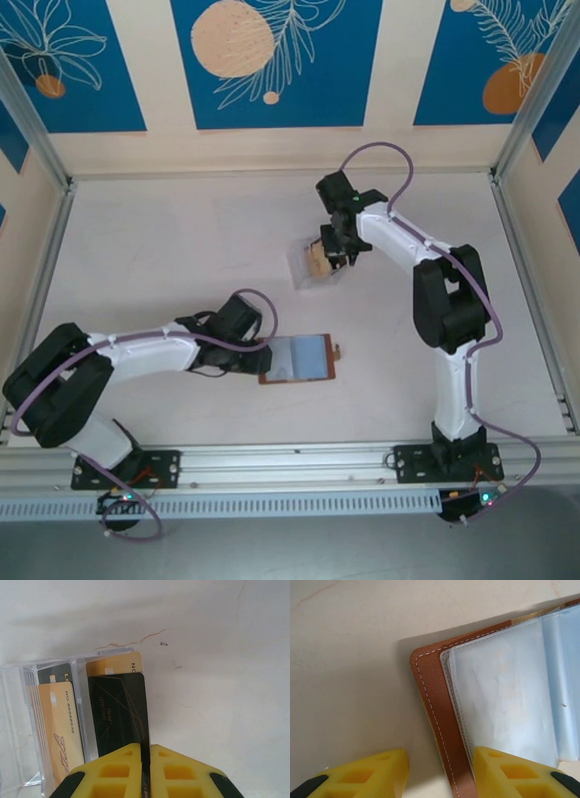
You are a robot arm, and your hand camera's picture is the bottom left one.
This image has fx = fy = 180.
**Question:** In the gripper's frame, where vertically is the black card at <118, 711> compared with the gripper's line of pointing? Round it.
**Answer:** Up 2 cm

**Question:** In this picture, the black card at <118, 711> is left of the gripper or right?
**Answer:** Left

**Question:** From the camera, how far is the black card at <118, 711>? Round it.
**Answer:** Approximately 10 cm

